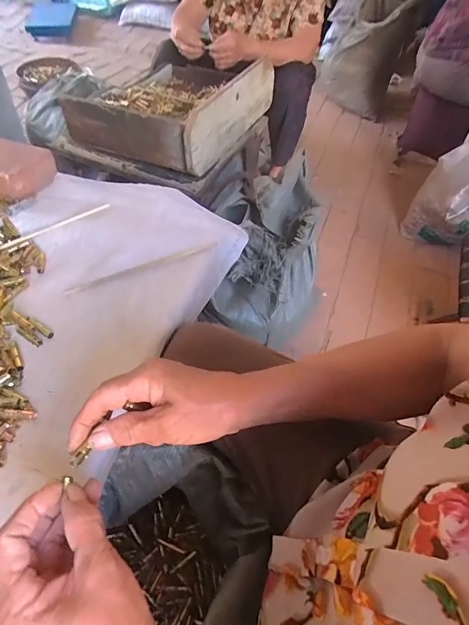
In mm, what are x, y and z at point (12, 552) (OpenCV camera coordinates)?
(-130, 141, 227)

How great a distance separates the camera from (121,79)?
223.5cm

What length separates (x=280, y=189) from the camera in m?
0.754

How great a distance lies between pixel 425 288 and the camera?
1335 mm

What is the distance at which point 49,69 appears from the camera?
5.337 feet

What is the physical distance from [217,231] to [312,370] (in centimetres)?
31.3

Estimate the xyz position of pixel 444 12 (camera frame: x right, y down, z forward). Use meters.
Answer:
(0.815, -1.167, 1.500)

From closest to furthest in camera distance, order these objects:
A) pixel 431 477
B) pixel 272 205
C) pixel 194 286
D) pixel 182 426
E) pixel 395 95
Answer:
pixel 431 477, pixel 182 426, pixel 194 286, pixel 272 205, pixel 395 95

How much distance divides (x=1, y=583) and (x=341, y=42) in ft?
7.867

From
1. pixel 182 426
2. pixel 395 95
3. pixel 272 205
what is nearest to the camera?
pixel 182 426

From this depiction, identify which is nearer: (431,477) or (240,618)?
(431,477)

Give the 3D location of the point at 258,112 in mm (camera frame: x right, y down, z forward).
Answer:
(70, -585, 1130)

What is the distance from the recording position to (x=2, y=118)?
804 mm

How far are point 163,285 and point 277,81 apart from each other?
0.933 meters

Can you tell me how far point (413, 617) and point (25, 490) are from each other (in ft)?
1.055

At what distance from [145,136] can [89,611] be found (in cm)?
92.9

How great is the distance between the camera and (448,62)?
4.868 ft

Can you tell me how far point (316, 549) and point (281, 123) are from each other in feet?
4.317

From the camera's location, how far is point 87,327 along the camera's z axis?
463 millimetres

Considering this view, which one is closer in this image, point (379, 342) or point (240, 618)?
point (379, 342)

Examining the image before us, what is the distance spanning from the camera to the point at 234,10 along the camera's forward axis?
1227 millimetres

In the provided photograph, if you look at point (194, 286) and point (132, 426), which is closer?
point (132, 426)

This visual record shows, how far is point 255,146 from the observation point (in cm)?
127.0
